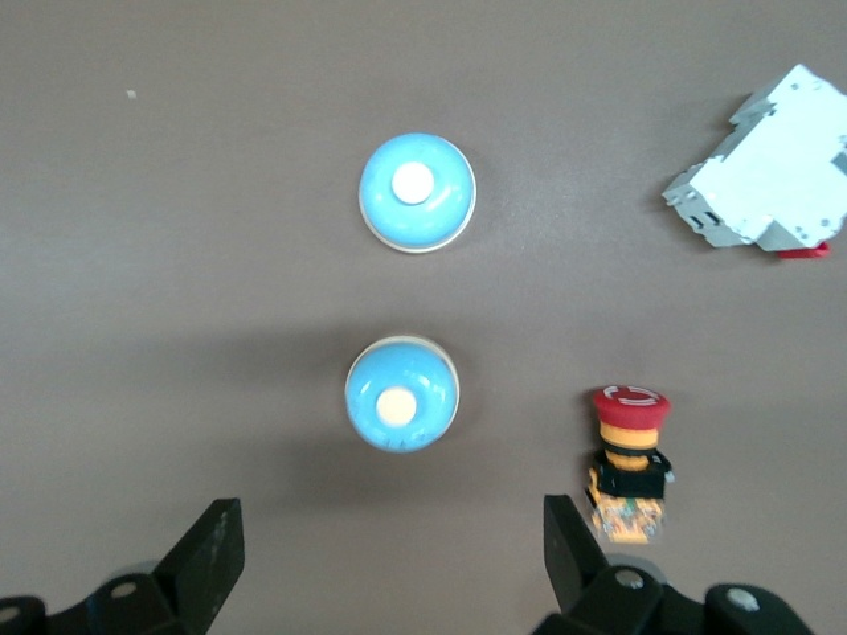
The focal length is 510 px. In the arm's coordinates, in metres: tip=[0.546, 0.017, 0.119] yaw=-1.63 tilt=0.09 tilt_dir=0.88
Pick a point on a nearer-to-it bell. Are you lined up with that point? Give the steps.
Nearer-to-it bell: at (404, 394)
Where the gripper would land: (417, 423)
Offset right in the picture ≈ -0.006 m
Offset up in the picture ≈ 0.016 m
Picture right, in the arm's axes = (cos(yaw), sin(yaw)) = (cos(-1.63), sin(-1.63)) = (-0.059, -0.998)
Picture up, in the arm's axes = (-sin(yaw), cos(yaw)) = (0.998, -0.059)
Move = offset right × picture right + offset up × picture up = -0.006 × (-0.059, -0.998) + 0.016 × (0.998, -0.059) = (0.016, 0.005) m
Goal = tip + move = (0.546, 0.017) + (0.016, 0.005) = (0.562, 0.022) m
Length of the move = √(0.016² + 0.005²) = 0.017 m
Lined up (within 0.02 m)? 0.017 < 0.02, so yes
